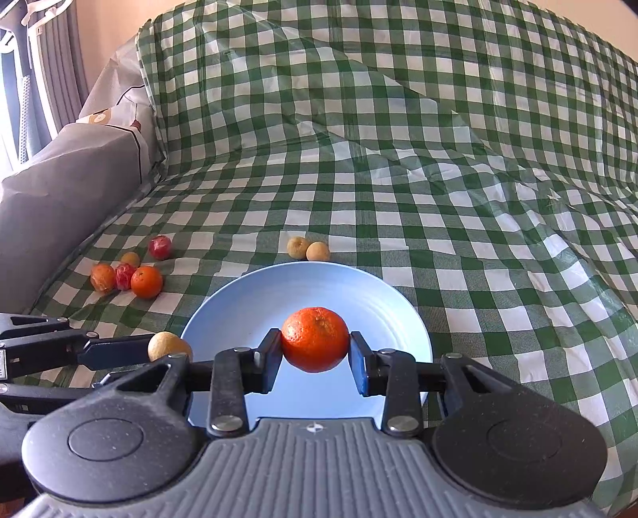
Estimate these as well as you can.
Which is nearer in depth, pixel <424, 221> or pixel <385, 143>?

pixel <424, 221>

Which is nearer in depth, pixel <477, 456> or pixel <157, 92>?

pixel <477, 456>

Which is nearer in depth, pixel <556, 374> or pixel <145, 79>?

pixel <556, 374>

